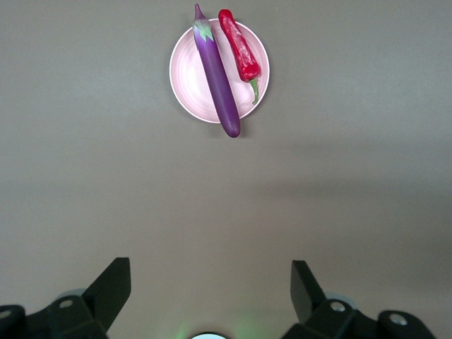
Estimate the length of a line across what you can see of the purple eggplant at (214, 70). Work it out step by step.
Real span ~ 3.5 cm
Edges: (205, 73), (223, 68)
Apparent span = sqrt((223 - 205)**2 + (73 - 68)**2) = 19 px
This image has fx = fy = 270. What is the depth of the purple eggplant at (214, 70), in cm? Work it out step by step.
Depth = focal length * real span / apparent span = 270 * 3.5 / 19 = 49.7 cm
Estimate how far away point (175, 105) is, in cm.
58.0
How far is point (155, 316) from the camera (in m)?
0.692
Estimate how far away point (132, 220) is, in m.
0.636
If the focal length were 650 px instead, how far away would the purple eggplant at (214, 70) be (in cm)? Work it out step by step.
Depth = focal length * real span / apparent span = 650 * 3.5 / 19 = 119.7 cm
